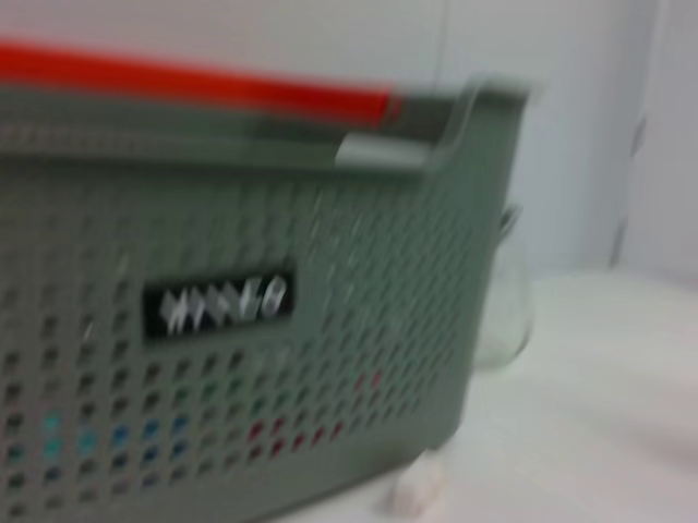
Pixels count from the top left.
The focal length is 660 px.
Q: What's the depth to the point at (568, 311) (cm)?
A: 68 centimeters.
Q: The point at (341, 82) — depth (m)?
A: 0.57 meters.
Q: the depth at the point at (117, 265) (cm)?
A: 20 centimeters.
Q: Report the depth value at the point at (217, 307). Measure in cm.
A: 23 centimeters.
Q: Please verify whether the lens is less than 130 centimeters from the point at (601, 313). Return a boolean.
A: True
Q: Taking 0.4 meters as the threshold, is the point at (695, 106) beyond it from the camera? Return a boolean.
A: True
